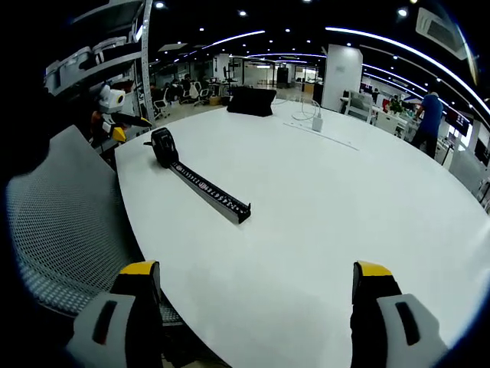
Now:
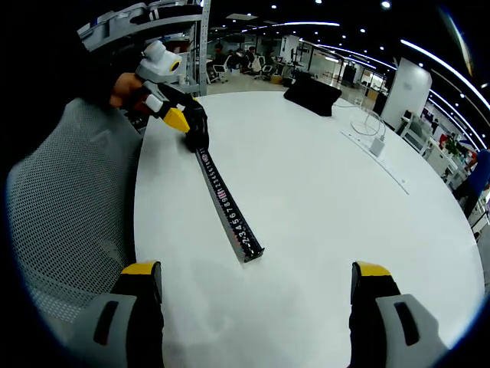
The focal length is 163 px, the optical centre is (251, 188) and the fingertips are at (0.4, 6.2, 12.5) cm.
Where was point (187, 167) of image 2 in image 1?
[166, 180]
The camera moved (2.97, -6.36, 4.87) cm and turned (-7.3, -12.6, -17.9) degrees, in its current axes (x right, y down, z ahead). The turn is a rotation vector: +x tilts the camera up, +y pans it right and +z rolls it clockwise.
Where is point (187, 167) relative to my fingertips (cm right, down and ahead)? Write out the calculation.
Same point in image 1: (166, 180)
Lens distortion: too large to triangulate
Depth by eye ≈ 28.4 cm
Right of the camera ≈ -11.7 cm
Down from the camera ≈ -3.9 cm
From the fingertips = (right, down, depth) - fingertips = (-11.7, -3.9, 28.4) - (0.4, 6.2, 12.5) = (-12.1, -10.1, 15.9) cm
Would the fingertips close on that exact spot? no
